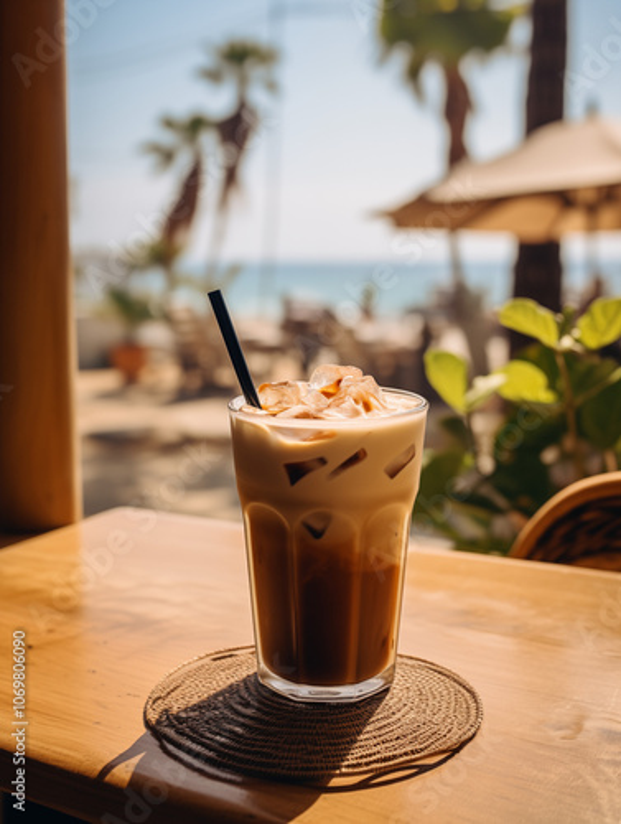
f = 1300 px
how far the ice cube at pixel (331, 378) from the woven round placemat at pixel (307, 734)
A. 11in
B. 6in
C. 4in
B. 6in
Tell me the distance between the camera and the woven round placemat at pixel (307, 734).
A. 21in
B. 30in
A. 21in
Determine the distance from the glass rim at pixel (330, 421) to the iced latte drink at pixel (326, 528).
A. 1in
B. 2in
B. 2in
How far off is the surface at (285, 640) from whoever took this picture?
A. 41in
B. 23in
B. 23in
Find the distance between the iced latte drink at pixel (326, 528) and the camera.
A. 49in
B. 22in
B. 22in
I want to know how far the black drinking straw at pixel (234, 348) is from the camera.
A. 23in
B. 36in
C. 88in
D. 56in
A. 23in
